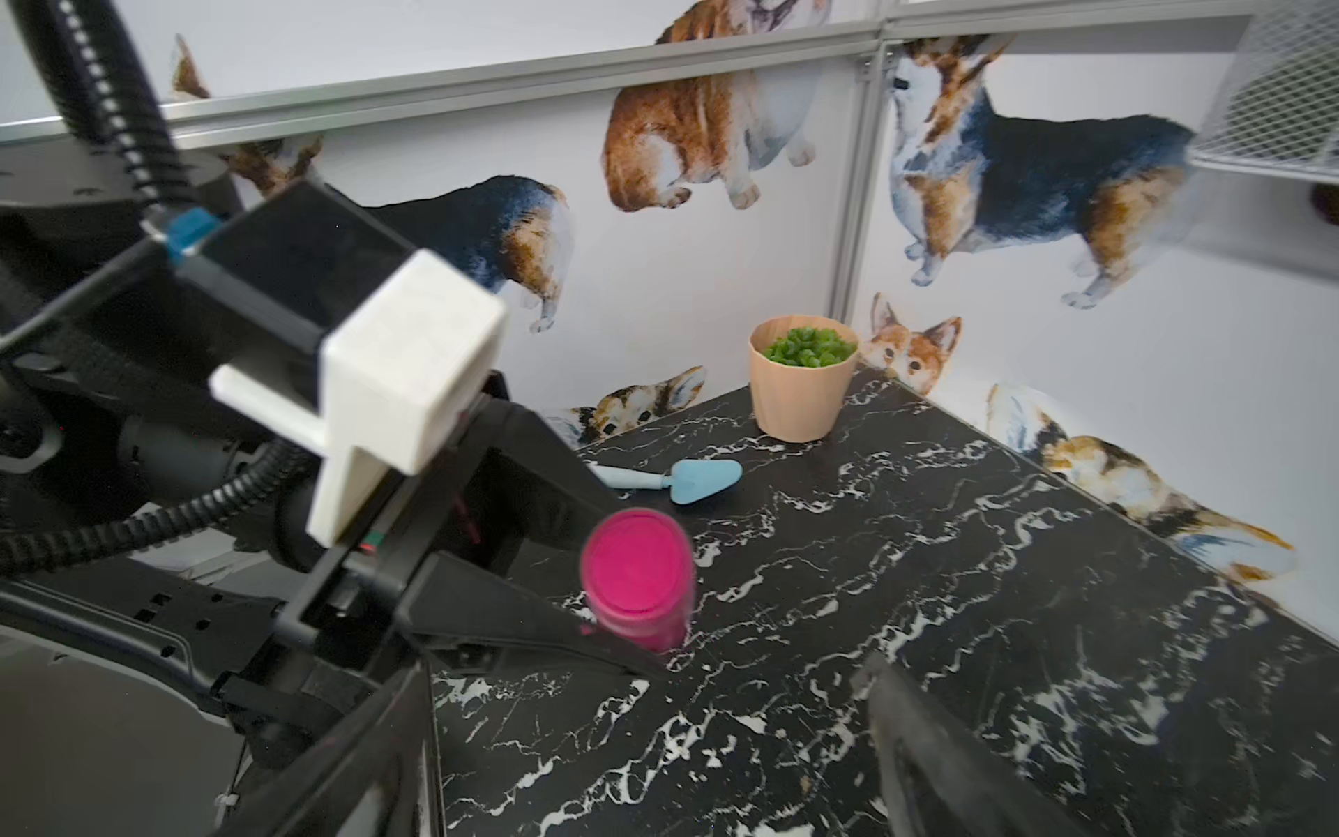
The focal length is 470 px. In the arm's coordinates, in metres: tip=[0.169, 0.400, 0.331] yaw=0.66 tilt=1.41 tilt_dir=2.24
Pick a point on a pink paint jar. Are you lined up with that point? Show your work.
Pink paint jar: at (639, 573)
Going straight down, the gripper lands: below the image
Offset right in the image ≈ -0.005 m
Offset up in the image ≈ 0.030 m
Image right, in the arm's axes = (cos(yaw), sin(yaw)) = (cos(0.66), sin(0.66)) = (0.790, 0.613)
Image up, in the arm's axes = (-sin(yaw), cos(yaw)) = (-0.613, 0.790)
Move = offset right × image right + offset up × image up = -0.005 × (0.790, 0.613) + 0.030 × (-0.613, 0.790) = (-0.022, 0.021) m
Target = tip + move = (0.169, 0.400) + (-0.022, 0.021) = (0.147, 0.421) m
Length of the move = √((-0.022)² + 0.021²) = 0.030 m
Lined up (within 0.02 m)? 0.030 ≥ 0.02, so no
